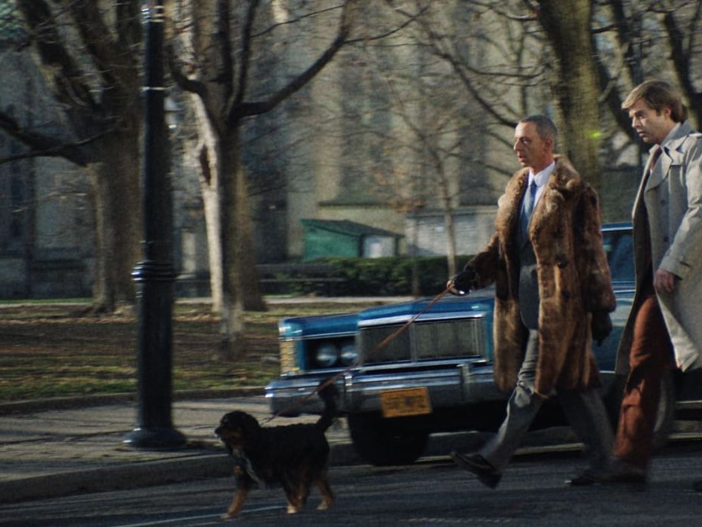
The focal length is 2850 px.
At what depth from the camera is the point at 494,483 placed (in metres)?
14.1

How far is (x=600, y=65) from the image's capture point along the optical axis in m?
46.2

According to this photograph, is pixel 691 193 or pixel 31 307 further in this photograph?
pixel 31 307

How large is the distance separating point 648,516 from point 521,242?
2107 mm

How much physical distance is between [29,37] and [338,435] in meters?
13.8

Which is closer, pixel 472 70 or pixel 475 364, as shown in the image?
pixel 475 364

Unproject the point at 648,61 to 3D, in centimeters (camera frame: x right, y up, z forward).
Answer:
(629, 428, 6015)

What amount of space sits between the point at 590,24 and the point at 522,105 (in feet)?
117

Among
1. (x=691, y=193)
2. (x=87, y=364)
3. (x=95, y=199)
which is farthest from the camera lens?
(x=95, y=199)

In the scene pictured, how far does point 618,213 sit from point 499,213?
210 ft

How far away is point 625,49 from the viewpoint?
42.9 metres

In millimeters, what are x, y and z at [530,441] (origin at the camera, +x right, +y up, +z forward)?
(1289, -1276, 20397)

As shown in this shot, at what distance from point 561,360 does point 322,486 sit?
1.38m

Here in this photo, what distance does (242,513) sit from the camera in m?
14.3

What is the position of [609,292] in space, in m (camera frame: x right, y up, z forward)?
(1.29, -0.14, 14.18)

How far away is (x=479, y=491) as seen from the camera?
15.0 m

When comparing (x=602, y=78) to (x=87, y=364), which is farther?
(x=602, y=78)

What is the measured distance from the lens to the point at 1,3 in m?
47.5

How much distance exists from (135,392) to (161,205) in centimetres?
795

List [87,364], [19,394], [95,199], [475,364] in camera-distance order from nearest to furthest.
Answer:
[475,364] < [19,394] < [87,364] < [95,199]

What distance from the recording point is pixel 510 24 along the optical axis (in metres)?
67.8

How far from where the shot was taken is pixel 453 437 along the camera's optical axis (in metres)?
21.0

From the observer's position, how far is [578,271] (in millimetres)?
14110
